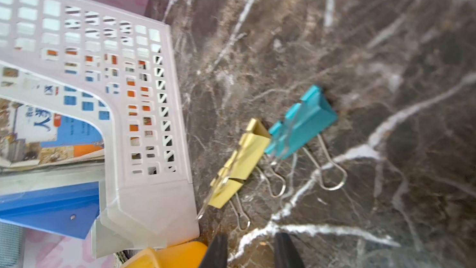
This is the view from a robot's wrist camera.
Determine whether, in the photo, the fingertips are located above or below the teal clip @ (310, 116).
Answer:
below
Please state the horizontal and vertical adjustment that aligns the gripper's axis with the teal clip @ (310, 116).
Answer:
4 cm to the right; 3 cm up
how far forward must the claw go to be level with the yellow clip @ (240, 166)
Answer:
9 cm
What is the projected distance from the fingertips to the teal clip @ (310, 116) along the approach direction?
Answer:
6 cm
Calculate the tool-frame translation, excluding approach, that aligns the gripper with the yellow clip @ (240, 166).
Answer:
1 cm to the left; 3 cm down
